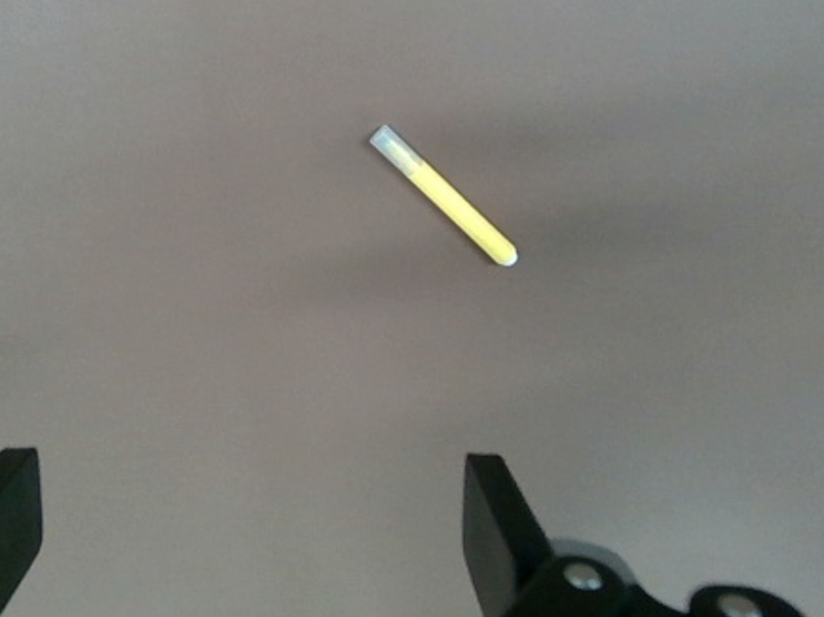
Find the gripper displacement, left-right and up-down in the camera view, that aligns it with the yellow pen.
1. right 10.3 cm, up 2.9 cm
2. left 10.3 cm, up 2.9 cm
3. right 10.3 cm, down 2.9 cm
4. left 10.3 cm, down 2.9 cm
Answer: 1. right 10.3 cm, up 2.9 cm
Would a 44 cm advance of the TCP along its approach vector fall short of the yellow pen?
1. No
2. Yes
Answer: 1. No
